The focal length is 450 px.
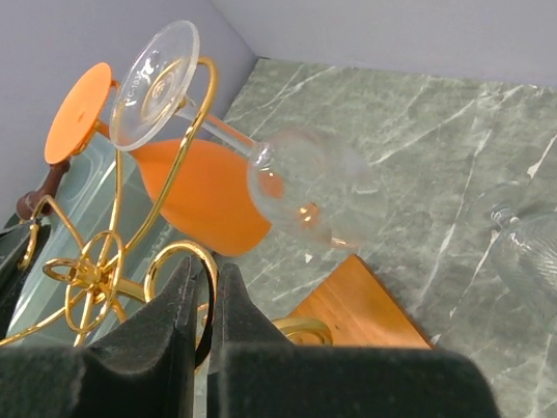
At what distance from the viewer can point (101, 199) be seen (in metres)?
0.537

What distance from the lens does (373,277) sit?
1.583ft

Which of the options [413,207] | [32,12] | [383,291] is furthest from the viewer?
[32,12]

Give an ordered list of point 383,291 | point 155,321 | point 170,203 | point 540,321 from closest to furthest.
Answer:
point 155,321 < point 170,203 < point 540,321 < point 383,291

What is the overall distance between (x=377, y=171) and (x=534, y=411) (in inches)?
11.33

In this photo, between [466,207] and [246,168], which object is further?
[466,207]

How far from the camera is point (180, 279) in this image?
120mm

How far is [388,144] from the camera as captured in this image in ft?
1.863

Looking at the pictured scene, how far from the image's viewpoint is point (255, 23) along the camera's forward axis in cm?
72.5

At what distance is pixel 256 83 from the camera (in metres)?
0.789

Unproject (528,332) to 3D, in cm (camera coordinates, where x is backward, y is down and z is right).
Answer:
(-40.1, 10.4, 20.9)

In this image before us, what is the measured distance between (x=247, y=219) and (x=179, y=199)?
0.058 meters

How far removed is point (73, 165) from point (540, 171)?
1.794ft

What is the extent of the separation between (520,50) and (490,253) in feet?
0.660

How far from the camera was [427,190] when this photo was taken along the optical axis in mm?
511

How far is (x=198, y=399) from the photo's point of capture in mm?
44

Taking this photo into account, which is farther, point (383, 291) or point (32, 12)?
point (32, 12)

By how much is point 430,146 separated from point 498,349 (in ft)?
0.750

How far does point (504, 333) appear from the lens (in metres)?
0.411

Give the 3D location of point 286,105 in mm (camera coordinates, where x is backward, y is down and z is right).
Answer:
(-715, -163, 11)

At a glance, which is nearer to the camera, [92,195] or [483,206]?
[483,206]

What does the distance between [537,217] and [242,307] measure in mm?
395

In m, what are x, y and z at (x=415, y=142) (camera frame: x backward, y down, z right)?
(-0.547, -0.077, 0.158)
